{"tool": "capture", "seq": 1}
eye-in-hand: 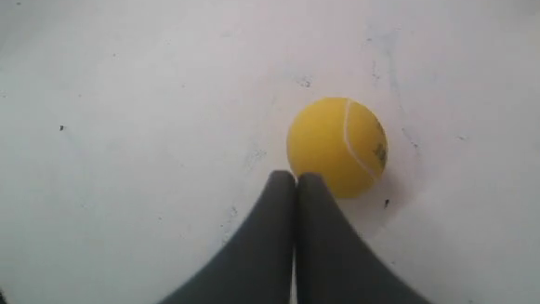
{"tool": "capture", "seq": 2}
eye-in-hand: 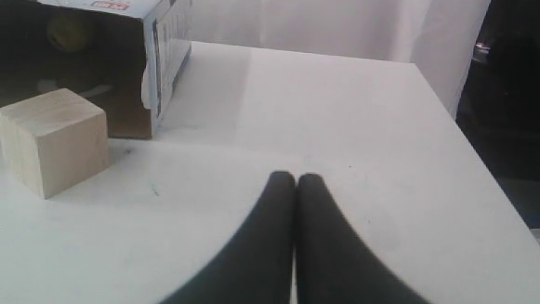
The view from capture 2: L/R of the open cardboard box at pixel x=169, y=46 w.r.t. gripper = left
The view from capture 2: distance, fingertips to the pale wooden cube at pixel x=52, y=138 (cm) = 31.2
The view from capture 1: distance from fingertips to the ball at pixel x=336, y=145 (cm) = 13.3
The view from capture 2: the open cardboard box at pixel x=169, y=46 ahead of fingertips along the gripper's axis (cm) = 39.8
